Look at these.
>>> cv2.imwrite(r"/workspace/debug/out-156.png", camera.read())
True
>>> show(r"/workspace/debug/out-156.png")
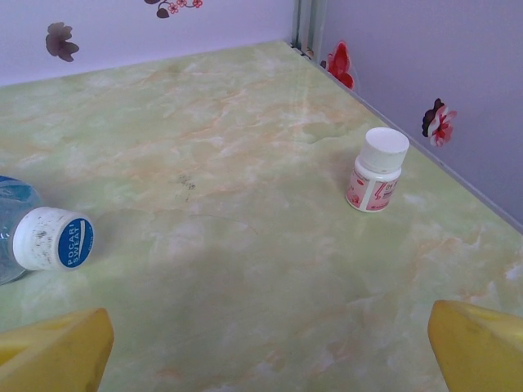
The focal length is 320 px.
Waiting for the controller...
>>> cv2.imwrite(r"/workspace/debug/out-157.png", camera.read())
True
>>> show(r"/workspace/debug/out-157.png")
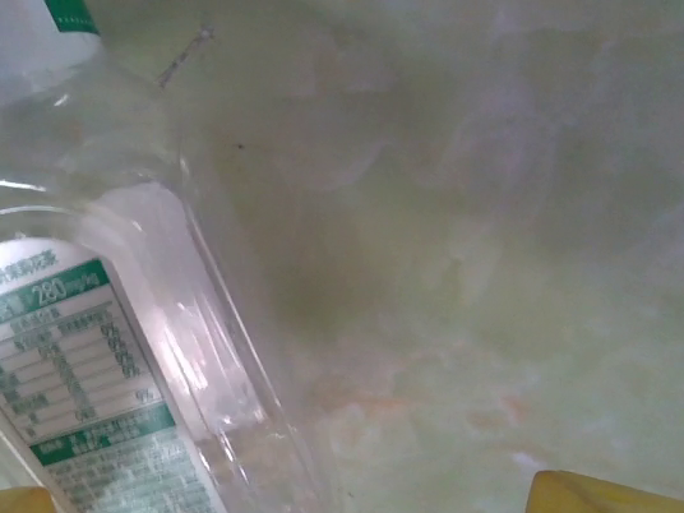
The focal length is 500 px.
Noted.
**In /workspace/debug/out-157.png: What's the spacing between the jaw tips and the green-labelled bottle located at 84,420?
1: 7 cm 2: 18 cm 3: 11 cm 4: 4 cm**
4: 4 cm

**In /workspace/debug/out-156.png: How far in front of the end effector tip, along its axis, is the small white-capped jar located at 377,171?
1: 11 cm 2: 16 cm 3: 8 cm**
1: 11 cm

